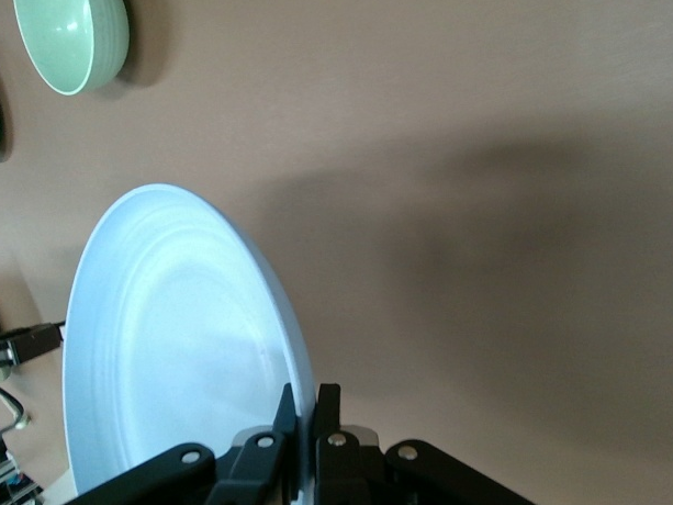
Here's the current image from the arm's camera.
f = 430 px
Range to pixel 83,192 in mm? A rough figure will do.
555
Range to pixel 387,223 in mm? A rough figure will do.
319
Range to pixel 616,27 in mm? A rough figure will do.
210
